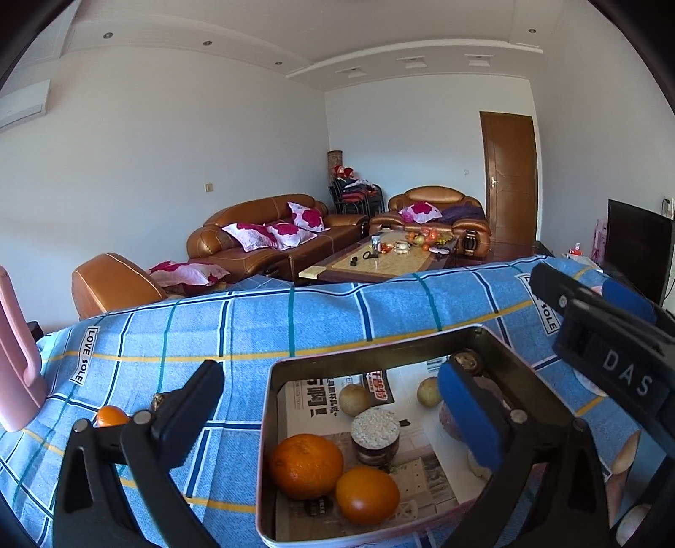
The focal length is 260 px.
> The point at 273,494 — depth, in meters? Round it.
roughly 0.12 meters
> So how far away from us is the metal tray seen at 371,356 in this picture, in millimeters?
roughly 219 millimeters
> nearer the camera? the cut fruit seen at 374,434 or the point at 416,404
the cut fruit seen at 374,434
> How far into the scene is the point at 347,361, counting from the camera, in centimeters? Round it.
roughly 22 centimeters
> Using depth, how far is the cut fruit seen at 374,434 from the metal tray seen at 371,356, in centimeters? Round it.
roughly 8 centimeters
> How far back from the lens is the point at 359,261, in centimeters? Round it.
roughly 161 centimeters
